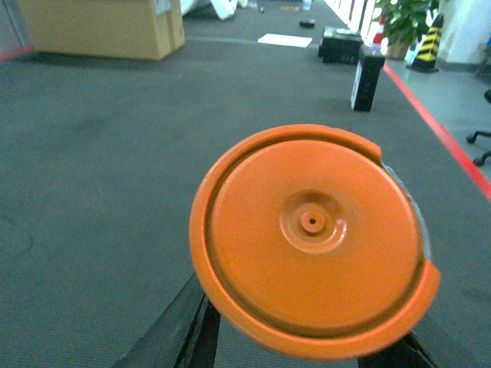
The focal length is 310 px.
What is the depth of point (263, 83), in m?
0.90
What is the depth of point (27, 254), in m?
0.37
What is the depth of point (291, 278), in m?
0.06
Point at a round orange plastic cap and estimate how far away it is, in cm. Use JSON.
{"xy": [305, 237], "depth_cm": 6.6}
